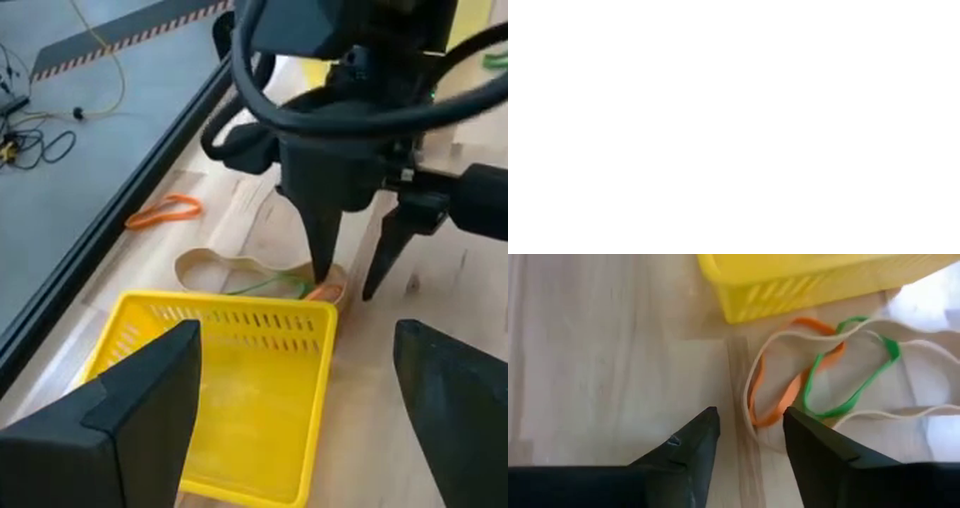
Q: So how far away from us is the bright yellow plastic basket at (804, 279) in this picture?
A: 8.8 cm
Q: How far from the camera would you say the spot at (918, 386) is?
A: 13.7 cm
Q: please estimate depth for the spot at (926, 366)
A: 14.0 cm
